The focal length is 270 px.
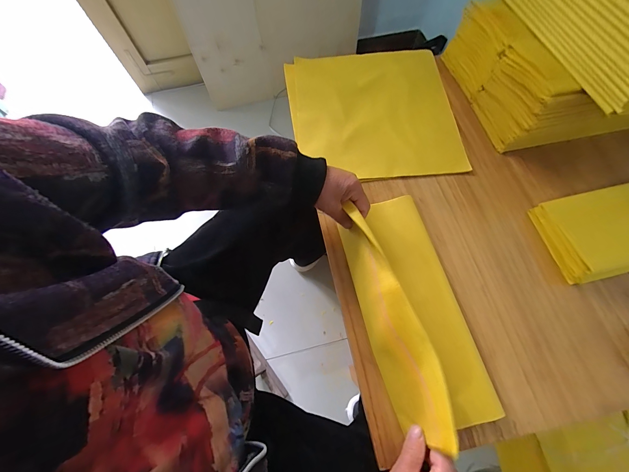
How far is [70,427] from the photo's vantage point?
142mm

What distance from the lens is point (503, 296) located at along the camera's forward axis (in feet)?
1.302

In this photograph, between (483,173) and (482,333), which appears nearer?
(482,333)

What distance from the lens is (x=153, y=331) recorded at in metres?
0.218

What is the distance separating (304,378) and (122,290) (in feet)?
2.351

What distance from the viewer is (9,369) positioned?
4.80 inches

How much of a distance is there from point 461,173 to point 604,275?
0.799 feet

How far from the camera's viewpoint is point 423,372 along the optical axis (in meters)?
0.293

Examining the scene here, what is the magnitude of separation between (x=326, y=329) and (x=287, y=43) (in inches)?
40.36

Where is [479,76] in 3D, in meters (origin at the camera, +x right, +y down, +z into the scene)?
(0.300, -0.290, 0.487)

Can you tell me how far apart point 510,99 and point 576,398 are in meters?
0.443

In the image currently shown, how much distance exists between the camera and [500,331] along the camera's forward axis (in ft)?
1.238

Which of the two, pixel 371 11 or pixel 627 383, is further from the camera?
pixel 371 11

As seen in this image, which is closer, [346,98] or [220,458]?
[220,458]

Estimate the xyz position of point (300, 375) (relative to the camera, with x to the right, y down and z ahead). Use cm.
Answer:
(-4.2, 41.3, 79.3)

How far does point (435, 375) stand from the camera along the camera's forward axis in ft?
0.938

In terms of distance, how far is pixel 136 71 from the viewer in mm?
993

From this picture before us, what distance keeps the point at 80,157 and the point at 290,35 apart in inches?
40.77

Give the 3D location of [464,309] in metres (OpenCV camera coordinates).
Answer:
(0.217, 0.107, 0.388)

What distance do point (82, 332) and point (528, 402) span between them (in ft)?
1.544

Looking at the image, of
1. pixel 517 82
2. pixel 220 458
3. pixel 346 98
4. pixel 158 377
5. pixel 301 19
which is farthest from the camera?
pixel 301 19

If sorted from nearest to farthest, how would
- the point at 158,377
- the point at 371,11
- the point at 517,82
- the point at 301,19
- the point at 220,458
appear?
1. the point at 158,377
2. the point at 220,458
3. the point at 517,82
4. the point at 301,19
5. the point at 371,11

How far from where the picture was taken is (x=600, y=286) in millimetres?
397
